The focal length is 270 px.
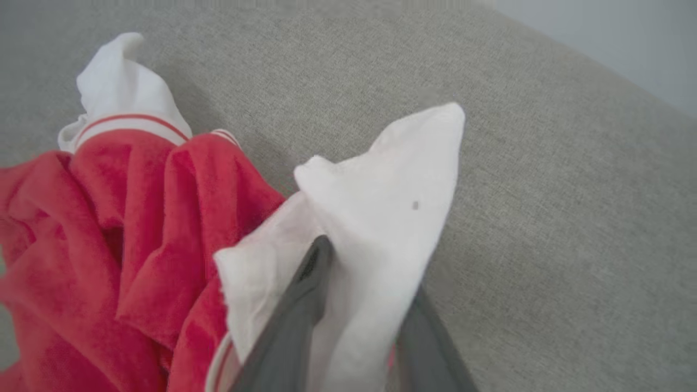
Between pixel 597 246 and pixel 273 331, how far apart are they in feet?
0.608

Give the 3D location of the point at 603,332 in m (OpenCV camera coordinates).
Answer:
(0.136, 0.074, 0.139)

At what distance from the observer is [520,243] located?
15.2 centimetres

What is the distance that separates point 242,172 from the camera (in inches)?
4.66

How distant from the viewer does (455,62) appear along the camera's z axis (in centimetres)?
19.5

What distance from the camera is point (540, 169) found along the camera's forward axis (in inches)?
6.58

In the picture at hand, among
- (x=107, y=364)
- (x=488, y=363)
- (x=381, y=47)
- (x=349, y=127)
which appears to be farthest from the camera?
(x=381, y=47)

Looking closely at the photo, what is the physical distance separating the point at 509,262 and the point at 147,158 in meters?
0.184

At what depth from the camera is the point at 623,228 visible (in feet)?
0.515

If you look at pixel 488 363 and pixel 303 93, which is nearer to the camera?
pixel 488 363

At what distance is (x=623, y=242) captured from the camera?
15.4cm

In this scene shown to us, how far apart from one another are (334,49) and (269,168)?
0.101m

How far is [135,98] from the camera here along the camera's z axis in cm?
13.4

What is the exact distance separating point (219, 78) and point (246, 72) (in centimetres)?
1.9

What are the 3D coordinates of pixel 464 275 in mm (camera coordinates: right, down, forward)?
(63, 44, 147)

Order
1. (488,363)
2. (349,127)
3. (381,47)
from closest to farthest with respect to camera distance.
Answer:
(488,363)
(349,127)
(381,47)

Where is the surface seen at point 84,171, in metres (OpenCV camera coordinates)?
(-0.113, -0.010, 0.112)

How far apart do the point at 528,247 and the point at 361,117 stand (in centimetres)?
12.4

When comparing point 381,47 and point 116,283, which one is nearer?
point 116,283

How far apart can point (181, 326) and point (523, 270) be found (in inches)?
6.46

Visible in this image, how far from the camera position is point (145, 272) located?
9.5cm

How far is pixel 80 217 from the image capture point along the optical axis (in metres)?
0.106

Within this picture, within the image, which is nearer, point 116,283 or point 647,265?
point 116,283
